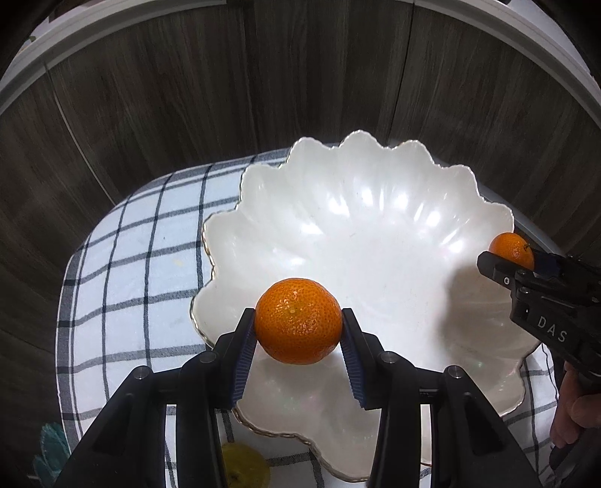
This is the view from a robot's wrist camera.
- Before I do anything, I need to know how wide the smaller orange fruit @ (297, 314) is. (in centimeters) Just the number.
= 4.0
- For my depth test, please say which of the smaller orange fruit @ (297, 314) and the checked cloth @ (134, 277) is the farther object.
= checked cloth
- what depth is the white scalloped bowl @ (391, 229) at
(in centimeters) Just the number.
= 22.2
